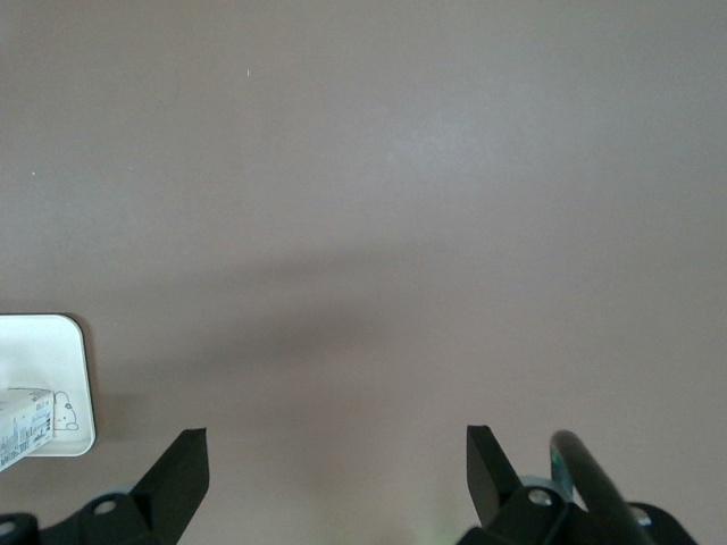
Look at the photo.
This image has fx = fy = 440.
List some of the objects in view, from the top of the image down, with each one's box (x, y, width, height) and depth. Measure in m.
1. white tray: [0, 315, 95, 141]; 0.633 m
2. white box: [0, 388, 55, 83]; 0.594 m

